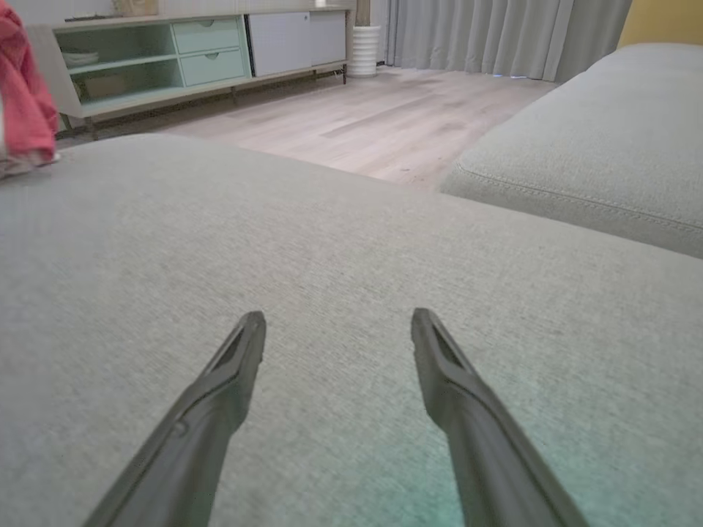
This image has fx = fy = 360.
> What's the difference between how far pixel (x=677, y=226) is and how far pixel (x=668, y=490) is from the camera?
25.9 cm
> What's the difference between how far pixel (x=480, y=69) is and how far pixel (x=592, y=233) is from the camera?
308.0 cm
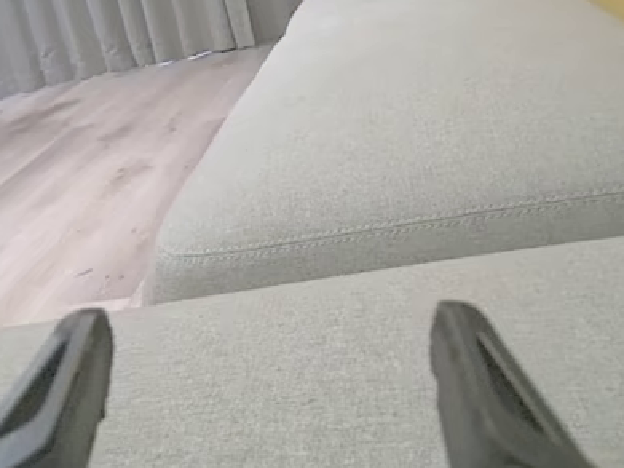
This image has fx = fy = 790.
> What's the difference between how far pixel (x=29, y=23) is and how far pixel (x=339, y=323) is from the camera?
347.9 cm
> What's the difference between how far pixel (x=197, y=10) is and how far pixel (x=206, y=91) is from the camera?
77.4 cm
